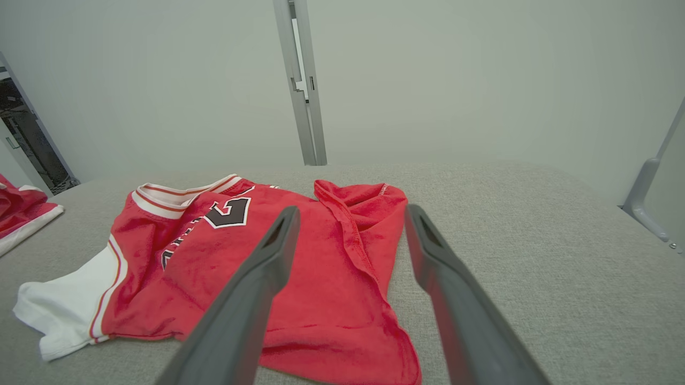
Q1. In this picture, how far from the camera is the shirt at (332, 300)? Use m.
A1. 0.231 metres.

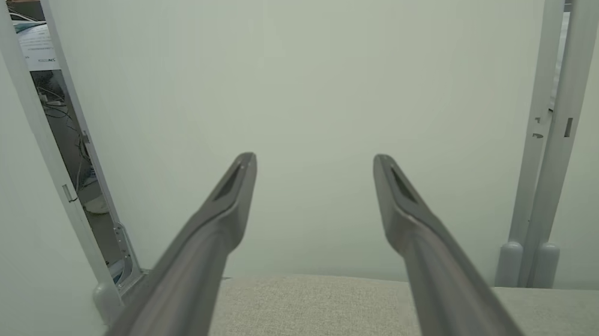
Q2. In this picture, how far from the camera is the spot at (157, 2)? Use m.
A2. 0.548 metres.

